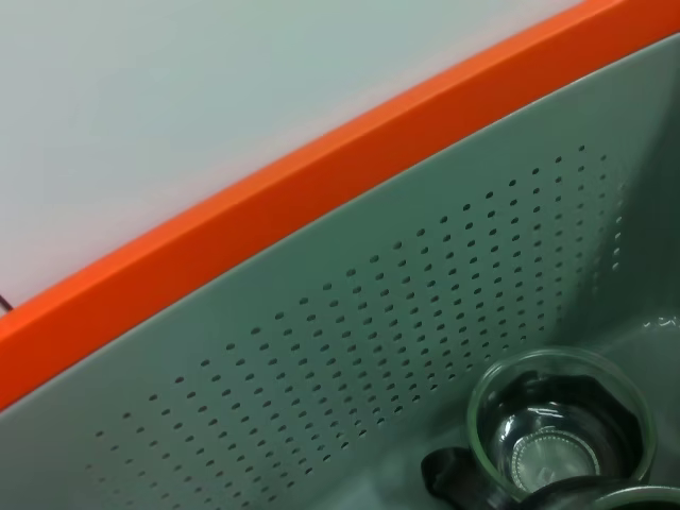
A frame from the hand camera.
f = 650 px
Q1. Along the viewing direction, how far away is the spot at pixel (615,447)? No need to be exact. Write numbers in words.
A1. Twenty-nine centimetres

Q2. What's the depth of the spot at pixel (247,187) in this frame? No need to be exact. Write numbers in words.
A2. Twenty centimetres

Q3. Compare the depth of the spot at pixel (414,386) and the spot at pixel (98,346). Which is farther?
A3. The spot at pixel (414,386)

Q4. Which is farther away in this picture, the spot at pixel (652,109) or the spot at pixel (366,183)?
A4. The spot at pixel (652,109)

Q5. Could you tell me how far apart the spot at pixel (366,183) and the spot at pixel (98,346) really are? No need to be exact. Write numbers in words.
A5. Ten centimetres

